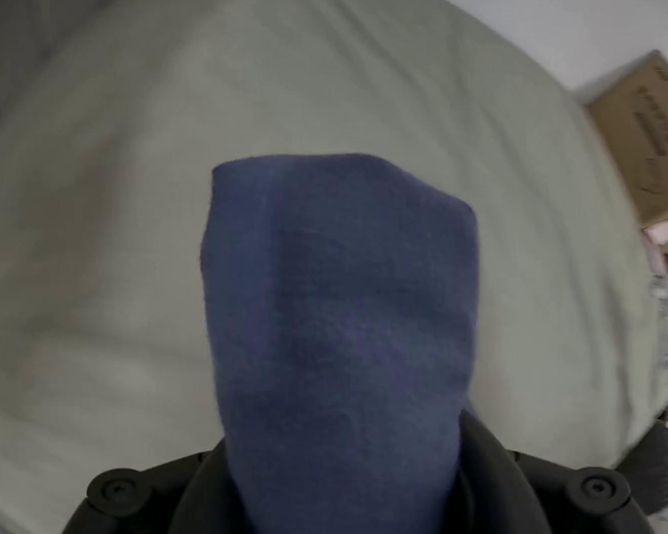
What is the distance between the camera and pixel (354, 94)?
A: 1.136 m
B: 0.542 m
C: 0.259 m
D: 2.378 m
C

depth from camera for pixel (493, 200)
A: 0.279 m
B: 0.090 m
C: 0.492 m
D: 0.158 m
A

What depth would a depth sensor at the camera report for pixel (259, 21)?
A: 0.037 m
B: 0.259 m
C: 0.071 m
D: 0.136 m
B

Report the depth value at pixel (117, 219).
A: 0.339 m
B: 0.709 m
C: 0.162 m
C

Is pixel (346, 19) nearer the camera than pixel (481, 74) is?
A: Yes
B: No
A

Is pixel (599, 218) more than 0.2 m from where the picture was taken?
A: No
B: Yes
B

What is the direct line distance between pixel (346, 19) and pixel (599, 218)?
A: 0.582 m
B: 3.708 m
C: 2.000 m
D: 1.079 m
A

